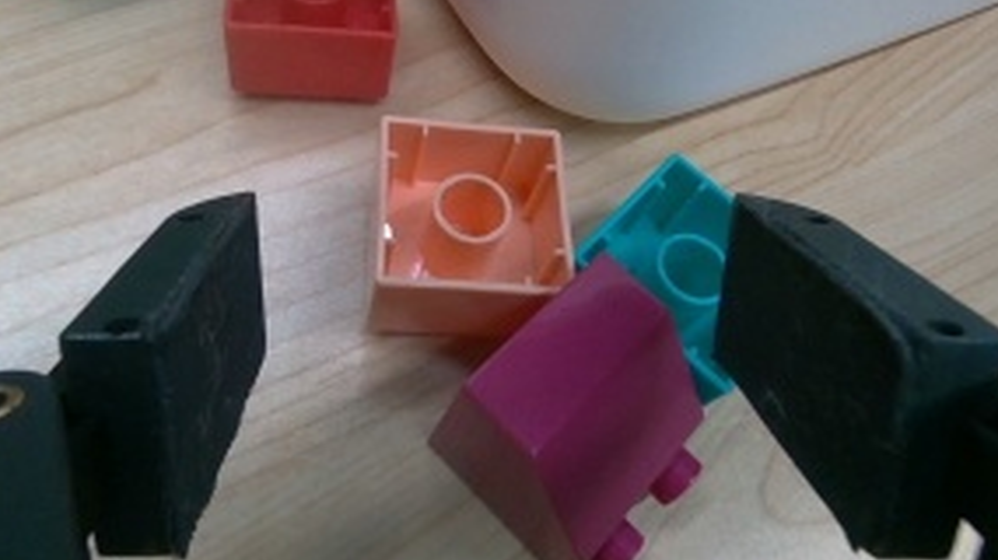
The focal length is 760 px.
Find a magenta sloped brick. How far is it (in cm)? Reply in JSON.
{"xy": [572, 407], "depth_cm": 10.2}
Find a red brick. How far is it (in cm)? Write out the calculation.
Location: (313, 5)
Endpoints: (225, 3), (393, 11)
Apparent size = √((393 − 225)² + (11 − 3)²) = 168 px
Actual size ≈ 3.1 cm
Distance from the camera = focal length × actual size / apparent size = 760 × 3.1 / 168 = 14.0 cm
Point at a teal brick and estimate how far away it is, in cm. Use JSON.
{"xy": [677, 267], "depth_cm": 13.3}
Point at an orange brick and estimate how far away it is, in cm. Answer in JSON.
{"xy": [470, 222], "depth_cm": 13.2}
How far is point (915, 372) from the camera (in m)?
0.064
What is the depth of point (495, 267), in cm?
12.8
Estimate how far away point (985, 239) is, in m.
0.167
